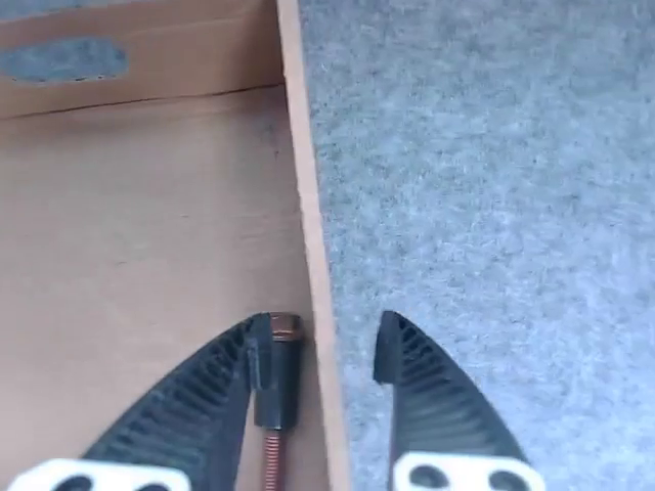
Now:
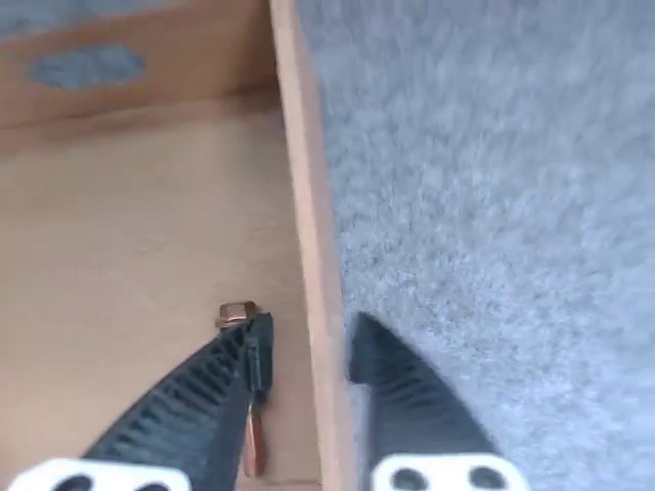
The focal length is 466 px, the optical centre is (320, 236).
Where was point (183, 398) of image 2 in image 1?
on the gripper
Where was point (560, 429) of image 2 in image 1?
hidden
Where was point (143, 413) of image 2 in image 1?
on the gripper
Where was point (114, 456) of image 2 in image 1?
on the gripper
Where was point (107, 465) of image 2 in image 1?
on the gripper
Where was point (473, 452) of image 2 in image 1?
on the gripper
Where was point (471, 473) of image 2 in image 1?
on the gripper
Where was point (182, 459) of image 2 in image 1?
on the gripper
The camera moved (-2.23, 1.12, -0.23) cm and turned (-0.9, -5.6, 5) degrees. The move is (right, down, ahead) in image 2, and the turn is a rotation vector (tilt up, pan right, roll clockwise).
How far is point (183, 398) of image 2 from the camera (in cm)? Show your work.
In image 1: it moves with the camera, so can't triangulate
Estimated depth ≈ 9.3 cm
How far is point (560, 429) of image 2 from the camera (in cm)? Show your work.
In image 1: hidden, so can't triangulate
Estimated depth ≈ 19.2 cm
